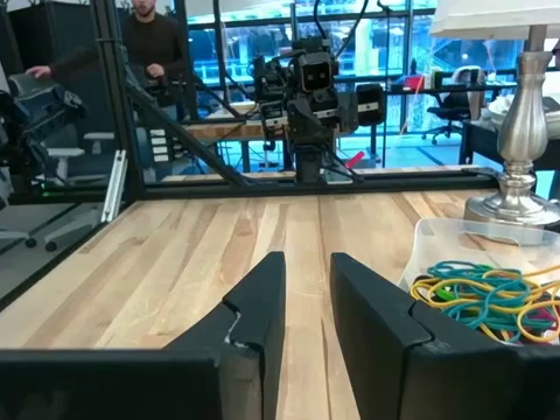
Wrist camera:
Which one is farther, camera-wise: the spot at x=201, y=112 or the spot at x=47, y=310?
=> The spot at x=201, y=112
whats closer to the camera the spot at x=532, y=239 or the spot at x=126, y=201
=> The spot at x=532, y=239
Does the spot at x=483, y=121 sit beyond the 110 inches mark from the camera? (Y/N)
=> N
Estimate the distance between the camera and the spot at x=329, y=181.
=> 30.7 inches
how far apart the spot at x=483, y=121 and the spot at x=47, y=310
=> 57.3 inches
Estimate depth: the spot at x=244, y=124.
=> 65.9 inches
dist the spot at x=201, y=112 to the spot at x=126, y=201?
=> 58.2 inches
Distance, the spot at x=532, y=239 to the spot at x=329, y=181?
=> 14.8 inches
